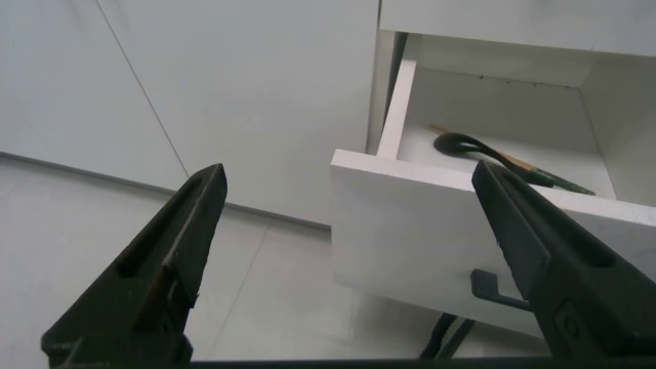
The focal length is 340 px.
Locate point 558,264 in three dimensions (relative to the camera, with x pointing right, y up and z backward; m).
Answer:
(0.058, -0.019, -0.083)

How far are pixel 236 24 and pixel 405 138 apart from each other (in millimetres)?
289

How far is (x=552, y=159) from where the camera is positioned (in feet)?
1.597

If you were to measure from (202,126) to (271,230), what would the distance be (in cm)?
32.5

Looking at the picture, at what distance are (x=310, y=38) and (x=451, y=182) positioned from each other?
0.282 metres

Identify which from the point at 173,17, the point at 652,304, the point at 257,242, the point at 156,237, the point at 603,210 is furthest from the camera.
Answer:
the point at 257,242

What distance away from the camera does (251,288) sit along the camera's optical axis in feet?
2.401

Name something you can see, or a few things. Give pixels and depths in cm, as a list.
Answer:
- spoon (470, 146): 48.5 cm

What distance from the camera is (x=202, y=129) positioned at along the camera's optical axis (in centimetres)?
59.3

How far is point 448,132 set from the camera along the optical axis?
19.87 inches

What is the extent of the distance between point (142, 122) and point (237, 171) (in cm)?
19.3

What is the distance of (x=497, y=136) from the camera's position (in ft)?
1.706

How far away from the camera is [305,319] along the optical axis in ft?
2.284

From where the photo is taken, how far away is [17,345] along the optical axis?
661mm

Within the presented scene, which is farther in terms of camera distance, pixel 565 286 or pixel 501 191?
pixel 501 191

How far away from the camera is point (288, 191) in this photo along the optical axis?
26.30 inches

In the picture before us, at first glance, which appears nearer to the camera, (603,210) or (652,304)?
(652,304)

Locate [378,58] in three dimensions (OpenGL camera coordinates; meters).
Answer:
(0.065, 0.164, -0.417)
